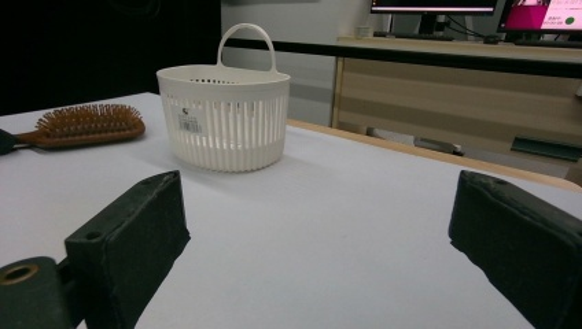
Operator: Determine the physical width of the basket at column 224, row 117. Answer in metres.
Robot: 0.145 m.
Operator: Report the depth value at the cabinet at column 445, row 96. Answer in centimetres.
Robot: 128.5 cm.
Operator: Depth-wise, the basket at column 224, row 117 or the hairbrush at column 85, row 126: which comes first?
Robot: The basket.
